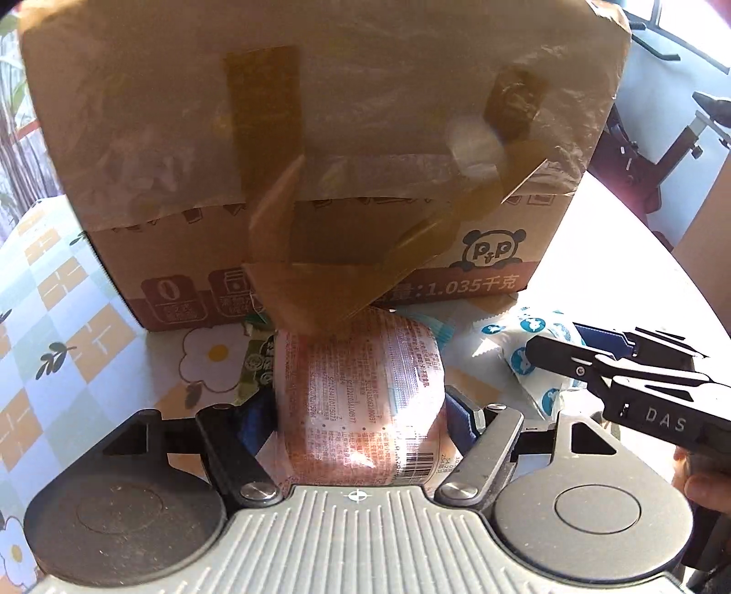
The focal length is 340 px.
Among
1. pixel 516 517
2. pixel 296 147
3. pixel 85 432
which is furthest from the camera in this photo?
pixel 85 432

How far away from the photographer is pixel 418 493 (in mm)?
61

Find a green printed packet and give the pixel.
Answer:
(256, 366)

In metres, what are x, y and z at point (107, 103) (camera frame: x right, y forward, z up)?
(-0.102, 0.091, 0.084)

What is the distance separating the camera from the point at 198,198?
5.50 inches

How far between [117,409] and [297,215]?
167 mm

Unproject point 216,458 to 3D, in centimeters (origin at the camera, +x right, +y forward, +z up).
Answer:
(-3.4, 7.1, -3.5)

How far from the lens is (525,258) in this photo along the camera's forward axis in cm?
21.7

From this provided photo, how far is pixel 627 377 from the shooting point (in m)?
0.120

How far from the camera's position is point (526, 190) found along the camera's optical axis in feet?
0.551

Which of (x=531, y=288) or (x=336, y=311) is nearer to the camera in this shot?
(x=336, y=311)

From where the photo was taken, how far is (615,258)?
0.960 feet

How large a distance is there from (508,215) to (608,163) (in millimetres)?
1284

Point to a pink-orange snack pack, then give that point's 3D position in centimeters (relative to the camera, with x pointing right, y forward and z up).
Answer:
(361, 379), at (0.1, 13.1, -2.7)

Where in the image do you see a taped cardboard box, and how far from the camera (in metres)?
(320,137), 0.128 metres

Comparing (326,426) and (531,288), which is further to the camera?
(531,288)

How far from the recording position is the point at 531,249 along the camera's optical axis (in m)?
0.211

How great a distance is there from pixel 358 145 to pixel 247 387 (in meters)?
0.145

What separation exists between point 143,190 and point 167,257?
0.044 metres

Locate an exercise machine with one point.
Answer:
(675,155)

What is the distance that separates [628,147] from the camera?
0.802 metres
